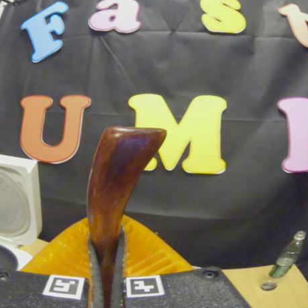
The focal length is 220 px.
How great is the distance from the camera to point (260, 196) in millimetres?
672

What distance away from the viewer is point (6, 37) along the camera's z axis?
28.37 inches

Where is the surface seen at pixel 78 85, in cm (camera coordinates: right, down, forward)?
(-27.8, -29.2, 73.7)

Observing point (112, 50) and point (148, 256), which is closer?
point (148, 256)

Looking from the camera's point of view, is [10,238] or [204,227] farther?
[204,227]

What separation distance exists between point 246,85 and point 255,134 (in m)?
0.200

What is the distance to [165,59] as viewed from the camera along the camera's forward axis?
71.8 centimetres

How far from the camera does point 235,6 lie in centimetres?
66.9

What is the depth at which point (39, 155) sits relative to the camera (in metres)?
0.734

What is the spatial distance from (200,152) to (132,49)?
0.493 meters

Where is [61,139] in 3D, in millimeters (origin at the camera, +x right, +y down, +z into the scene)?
(-337, -58, 737)

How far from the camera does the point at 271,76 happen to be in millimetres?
678

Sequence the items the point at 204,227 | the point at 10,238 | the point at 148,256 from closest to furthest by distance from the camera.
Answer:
1. the point at 148,256
2. the point at 10,238
3. the point at 204,227

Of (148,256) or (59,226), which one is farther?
(59,226)

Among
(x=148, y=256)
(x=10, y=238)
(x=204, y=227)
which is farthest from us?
(x=204, y=227)

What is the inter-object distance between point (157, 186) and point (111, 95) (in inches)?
15.74

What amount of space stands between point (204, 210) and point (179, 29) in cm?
75.3

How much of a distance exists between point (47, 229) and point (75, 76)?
70.1 cm

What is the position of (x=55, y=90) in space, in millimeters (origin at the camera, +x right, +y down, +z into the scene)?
(-375, -280, 737)

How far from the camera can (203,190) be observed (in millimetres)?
703

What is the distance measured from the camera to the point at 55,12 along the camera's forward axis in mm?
710

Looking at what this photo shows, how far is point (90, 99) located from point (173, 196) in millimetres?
487

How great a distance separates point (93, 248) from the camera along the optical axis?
0.310 ft
